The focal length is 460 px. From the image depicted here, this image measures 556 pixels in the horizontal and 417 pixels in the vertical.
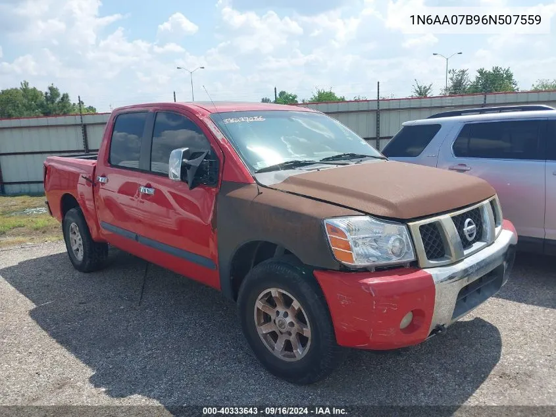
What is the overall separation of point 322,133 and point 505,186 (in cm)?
225

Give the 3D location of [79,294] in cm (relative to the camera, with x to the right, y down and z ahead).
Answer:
(-212, 92, 492)

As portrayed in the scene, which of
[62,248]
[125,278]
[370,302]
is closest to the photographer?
[370,302]

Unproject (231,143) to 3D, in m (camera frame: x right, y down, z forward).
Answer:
(-0.35, -0.49, 3.48)

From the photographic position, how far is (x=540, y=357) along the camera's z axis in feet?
10.8

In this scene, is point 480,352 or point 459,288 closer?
point 459,288

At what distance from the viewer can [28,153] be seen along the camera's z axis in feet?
55.7

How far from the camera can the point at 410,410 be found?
2.74 m

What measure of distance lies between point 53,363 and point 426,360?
2.77 meters

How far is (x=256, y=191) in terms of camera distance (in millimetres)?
3180

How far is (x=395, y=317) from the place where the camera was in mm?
2592

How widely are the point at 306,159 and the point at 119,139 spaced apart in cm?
220

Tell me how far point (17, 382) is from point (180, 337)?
3.89ft

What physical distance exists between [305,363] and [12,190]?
58.4 ft

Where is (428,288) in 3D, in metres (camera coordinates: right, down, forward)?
(0.87, 0.46, 2.64)

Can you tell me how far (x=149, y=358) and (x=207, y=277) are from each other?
739mm

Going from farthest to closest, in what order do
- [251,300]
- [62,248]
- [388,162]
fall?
[62,248]
[388,162]
[251,300]

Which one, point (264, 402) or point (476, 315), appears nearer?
point (264, 402)

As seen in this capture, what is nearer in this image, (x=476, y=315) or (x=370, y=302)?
(x=370, y=302)

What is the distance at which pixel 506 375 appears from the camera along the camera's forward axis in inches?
121

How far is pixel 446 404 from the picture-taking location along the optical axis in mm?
2777

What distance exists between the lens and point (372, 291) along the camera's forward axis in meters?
2.55

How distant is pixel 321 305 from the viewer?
2723mm
